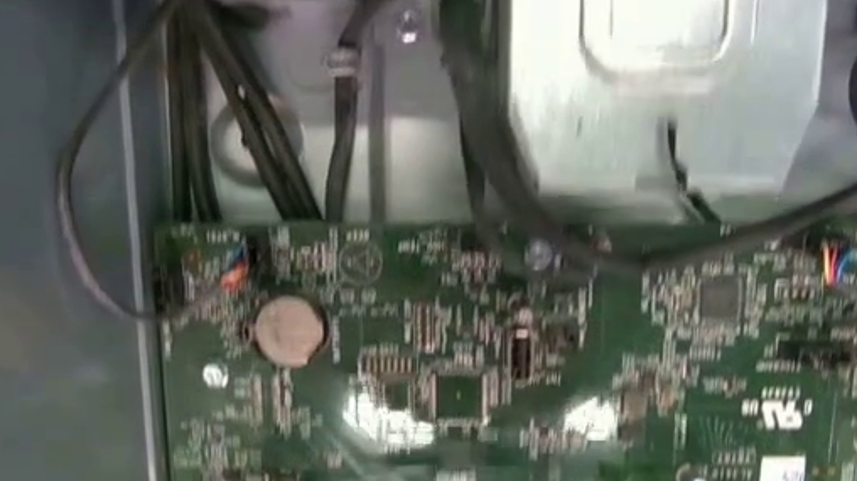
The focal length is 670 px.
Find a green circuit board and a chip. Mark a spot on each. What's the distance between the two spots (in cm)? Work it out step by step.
Green circuit board: pixel (459, 392), depth ~ 19.7 cm
Chip: pixel (721, 292), depth ~ 18.9 cm
Difference in the image plane ~ 7.9 cm
Depth difference = 19.7 - 18.9 = 0.8 cm
Straight-line distance = sqrt(difference in the image plane**2 + depth difference**2) = sqrt(7.9**2 + 0.8**2) = 7.9 cm
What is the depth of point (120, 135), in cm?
17.7
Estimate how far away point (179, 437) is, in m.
0.20
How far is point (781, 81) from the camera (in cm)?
10.2
